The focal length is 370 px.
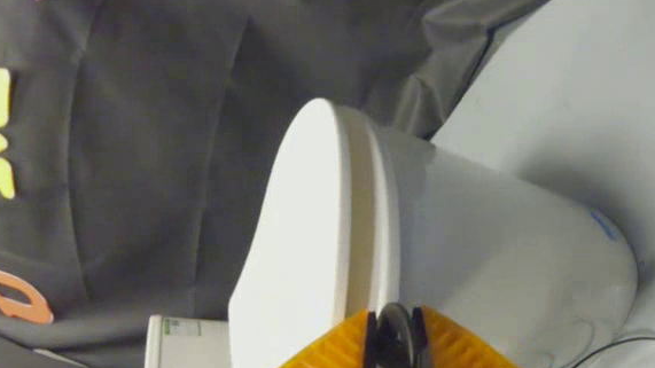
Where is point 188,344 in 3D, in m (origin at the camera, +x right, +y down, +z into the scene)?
(-0.254, 0.314, 0.549)

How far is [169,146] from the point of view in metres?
0.91

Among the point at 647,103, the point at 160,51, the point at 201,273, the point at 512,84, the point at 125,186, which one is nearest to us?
the point at 647,103

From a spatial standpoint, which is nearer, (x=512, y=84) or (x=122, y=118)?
(x=512, y=84)

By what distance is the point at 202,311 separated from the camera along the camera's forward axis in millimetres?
1209

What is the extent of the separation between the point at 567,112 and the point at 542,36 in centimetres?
24.2

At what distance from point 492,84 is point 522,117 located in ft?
0.60

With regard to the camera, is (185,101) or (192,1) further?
(185,101)

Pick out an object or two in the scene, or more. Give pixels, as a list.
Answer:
- white toilet (504,253)

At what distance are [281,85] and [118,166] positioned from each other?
0.51 metres

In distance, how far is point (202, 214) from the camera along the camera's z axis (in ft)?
3.39

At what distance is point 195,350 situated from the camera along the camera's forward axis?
21.24 inches

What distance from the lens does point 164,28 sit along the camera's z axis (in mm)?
760

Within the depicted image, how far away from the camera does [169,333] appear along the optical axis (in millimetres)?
561

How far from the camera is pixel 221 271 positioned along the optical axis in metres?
1.15

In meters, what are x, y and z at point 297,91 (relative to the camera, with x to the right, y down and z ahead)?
(-0.084, -0.275, 0.940)

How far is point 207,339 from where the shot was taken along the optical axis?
0.57 meters

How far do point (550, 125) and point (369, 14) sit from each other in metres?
0.54
